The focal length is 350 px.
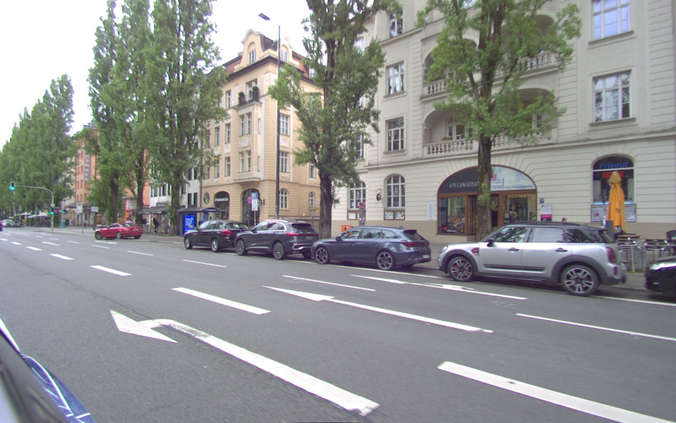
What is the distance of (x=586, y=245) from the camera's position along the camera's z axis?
25.0 feet

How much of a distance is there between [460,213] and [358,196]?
8788 mm

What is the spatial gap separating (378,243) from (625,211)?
9526mm

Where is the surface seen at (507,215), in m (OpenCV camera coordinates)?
(10.24, 0.31, 20.61)

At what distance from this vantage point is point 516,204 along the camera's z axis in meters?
20.6

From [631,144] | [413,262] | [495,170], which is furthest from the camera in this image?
[631,144]

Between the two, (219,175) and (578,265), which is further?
(219,175)

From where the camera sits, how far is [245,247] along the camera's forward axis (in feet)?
52.4

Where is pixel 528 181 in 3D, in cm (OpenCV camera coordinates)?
(1072, -152, 1927)

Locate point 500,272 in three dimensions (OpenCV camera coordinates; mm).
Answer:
(4161, 1507, 8725)

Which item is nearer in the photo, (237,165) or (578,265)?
(578,265)

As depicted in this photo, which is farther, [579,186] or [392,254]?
[579,186]

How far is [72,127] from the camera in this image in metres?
66.6

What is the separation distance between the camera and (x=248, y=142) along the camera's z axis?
37.6 meters

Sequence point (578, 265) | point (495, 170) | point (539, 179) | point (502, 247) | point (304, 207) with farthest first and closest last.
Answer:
point (304, 207), point (539, 179), point (495, 170), point (502, 247), point (578, 265)

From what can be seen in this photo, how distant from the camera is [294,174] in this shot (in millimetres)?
39008

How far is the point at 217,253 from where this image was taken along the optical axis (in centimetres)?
1751

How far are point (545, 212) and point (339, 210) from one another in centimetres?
1548

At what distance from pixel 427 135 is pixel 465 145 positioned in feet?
8.46

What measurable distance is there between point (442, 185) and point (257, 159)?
21387 millimetres

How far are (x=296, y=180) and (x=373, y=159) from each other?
49.3 feet

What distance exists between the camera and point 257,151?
37148mm

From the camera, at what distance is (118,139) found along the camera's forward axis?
38.6 metres
